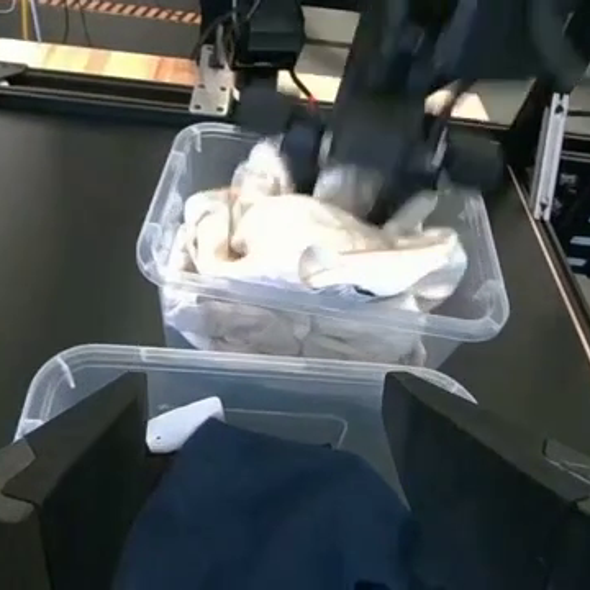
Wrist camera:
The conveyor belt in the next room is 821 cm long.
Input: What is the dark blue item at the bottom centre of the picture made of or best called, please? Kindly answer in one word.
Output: Fabric
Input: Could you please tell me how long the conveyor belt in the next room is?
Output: 821 cm
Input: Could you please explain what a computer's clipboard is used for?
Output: It temporarily holds copied or cut content so that it can be pasted elsewhere.
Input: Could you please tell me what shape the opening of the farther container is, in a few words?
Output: Rectangular with rounded corners
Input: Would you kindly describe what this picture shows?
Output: Two clear plastic bins sit on a dark surface, the farther one full of whitish fabric with a blurry dark robot arm over it, and the nearer one behind a piece of navy fabric between black gripper jaws.
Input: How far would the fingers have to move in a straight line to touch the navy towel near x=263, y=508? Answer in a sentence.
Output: The distance from the fingertips to the navy towel near x=263, y=508 is 0.208 metres.
